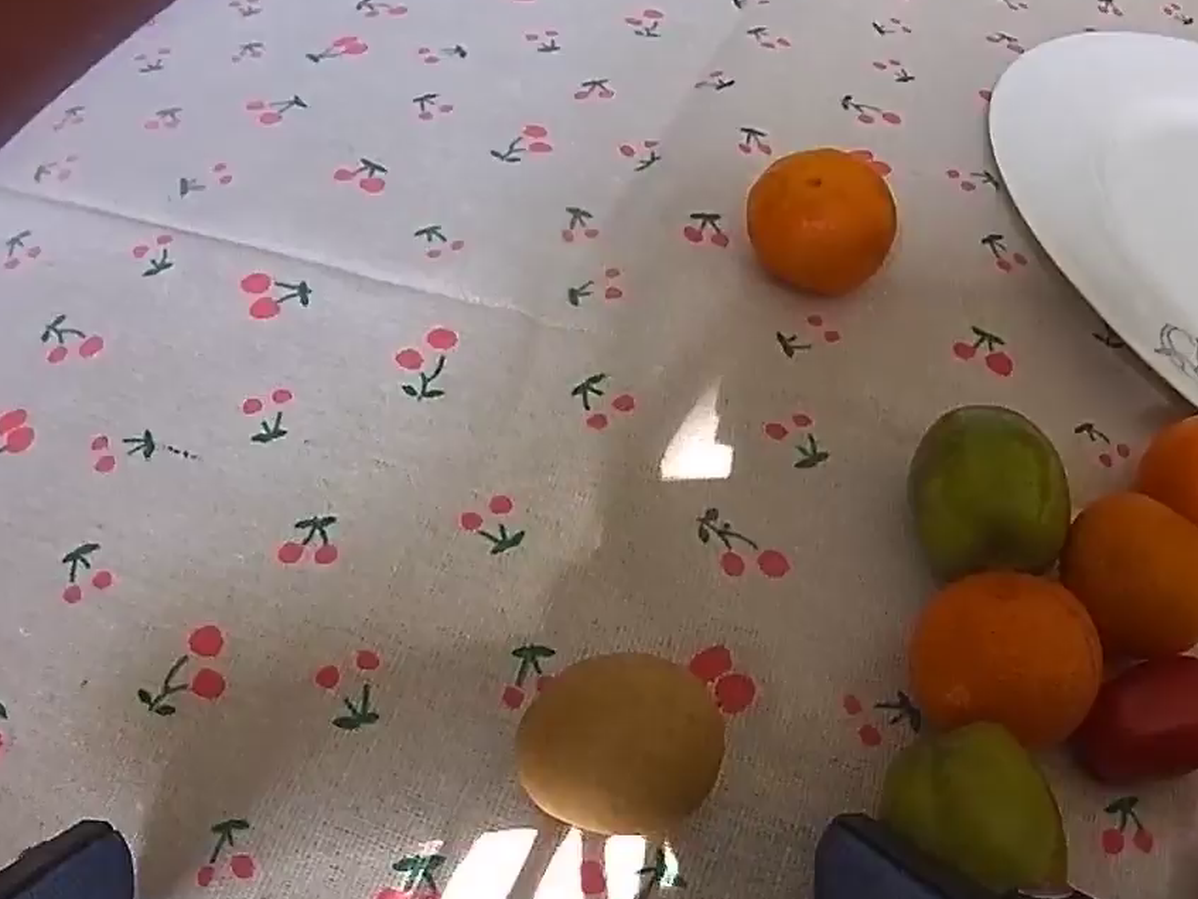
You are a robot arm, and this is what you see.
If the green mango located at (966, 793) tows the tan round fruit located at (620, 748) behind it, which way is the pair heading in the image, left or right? Right.
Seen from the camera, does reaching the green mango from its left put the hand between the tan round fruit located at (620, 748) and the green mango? Yes.
